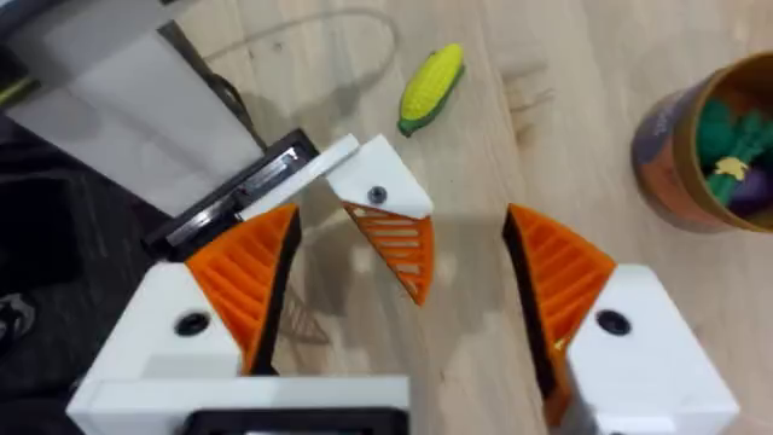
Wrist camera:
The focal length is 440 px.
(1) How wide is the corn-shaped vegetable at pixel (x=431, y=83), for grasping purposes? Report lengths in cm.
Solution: 3.6 cm
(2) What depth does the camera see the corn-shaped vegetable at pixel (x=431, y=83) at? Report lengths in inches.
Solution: 15.3 in
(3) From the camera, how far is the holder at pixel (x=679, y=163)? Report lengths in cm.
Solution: 34.4 cm
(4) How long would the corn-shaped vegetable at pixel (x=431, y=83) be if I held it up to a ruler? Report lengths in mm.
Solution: 96 mm
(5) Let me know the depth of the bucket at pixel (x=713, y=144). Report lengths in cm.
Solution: 36.9 cm
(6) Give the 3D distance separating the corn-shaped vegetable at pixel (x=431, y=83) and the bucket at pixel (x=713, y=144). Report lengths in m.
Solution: 0.241 m
